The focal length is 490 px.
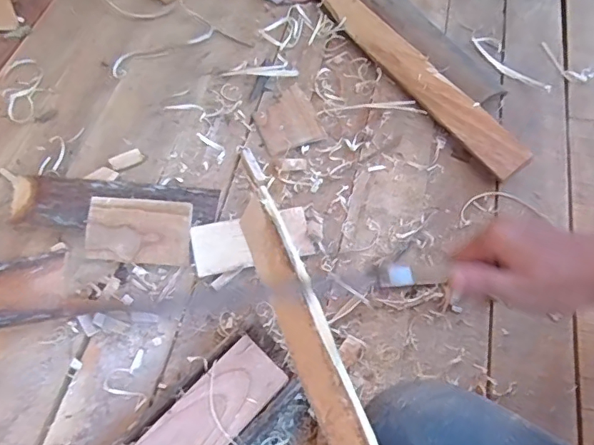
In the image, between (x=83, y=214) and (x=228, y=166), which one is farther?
(x=228, y=166)

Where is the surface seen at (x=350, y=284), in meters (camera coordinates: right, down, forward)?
(0.062, 0.072, 0.564)

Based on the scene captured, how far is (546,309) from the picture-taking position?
1.095 ft

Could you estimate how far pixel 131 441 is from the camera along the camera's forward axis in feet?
1.454

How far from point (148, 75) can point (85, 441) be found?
0.510 meters

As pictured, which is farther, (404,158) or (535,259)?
(404,158)

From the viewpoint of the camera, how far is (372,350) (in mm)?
530

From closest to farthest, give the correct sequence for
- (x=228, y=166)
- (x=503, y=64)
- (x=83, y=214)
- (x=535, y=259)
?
(x=535, y=259), (x=83, y=214), (x=228, y=166), (x=503, y=64)

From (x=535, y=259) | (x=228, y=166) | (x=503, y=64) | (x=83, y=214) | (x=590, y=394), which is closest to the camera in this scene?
(x=535, y=259)

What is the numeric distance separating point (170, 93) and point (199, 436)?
1.603 feet

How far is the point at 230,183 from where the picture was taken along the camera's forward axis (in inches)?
25.23

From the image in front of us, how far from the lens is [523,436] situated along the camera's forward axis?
325 millimetres

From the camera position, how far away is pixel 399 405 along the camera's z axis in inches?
13.18

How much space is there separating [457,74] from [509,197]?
196 millimetres

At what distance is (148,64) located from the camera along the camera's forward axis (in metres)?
0.757

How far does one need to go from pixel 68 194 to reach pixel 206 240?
0.613ft

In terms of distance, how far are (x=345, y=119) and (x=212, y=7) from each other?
331mm

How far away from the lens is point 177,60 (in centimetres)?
76.1

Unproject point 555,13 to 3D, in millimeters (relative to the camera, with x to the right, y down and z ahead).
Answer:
(423, -341, 801)

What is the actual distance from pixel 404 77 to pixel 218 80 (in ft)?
0.900

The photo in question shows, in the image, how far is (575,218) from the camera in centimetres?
60.8

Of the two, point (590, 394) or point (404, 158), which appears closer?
point (590, 394)

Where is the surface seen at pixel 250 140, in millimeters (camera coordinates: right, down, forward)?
(-63, -112, 672)
